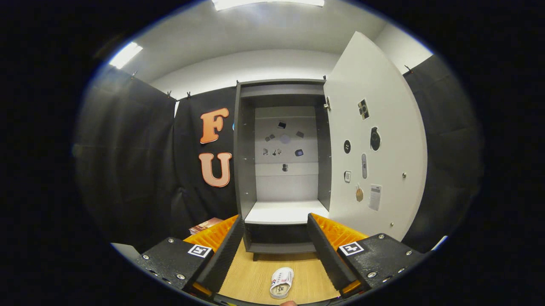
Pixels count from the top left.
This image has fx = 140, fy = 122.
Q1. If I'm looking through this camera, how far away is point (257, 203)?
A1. ~27.1 in

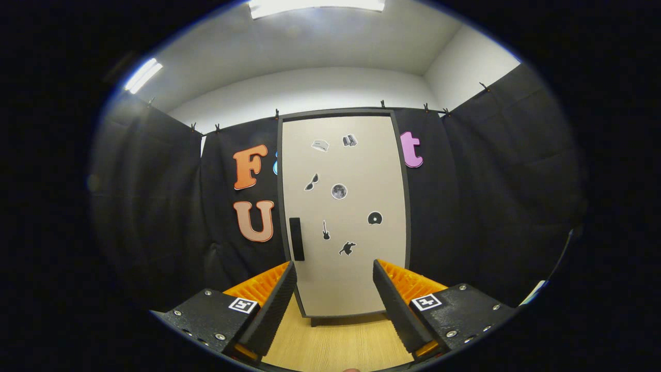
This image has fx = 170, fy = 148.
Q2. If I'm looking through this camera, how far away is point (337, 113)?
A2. ~19.1 in

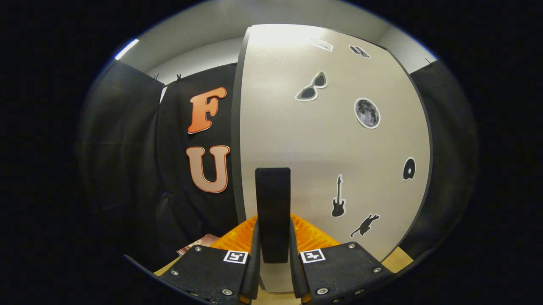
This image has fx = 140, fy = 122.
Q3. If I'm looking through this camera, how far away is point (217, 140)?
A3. ~27.0 in

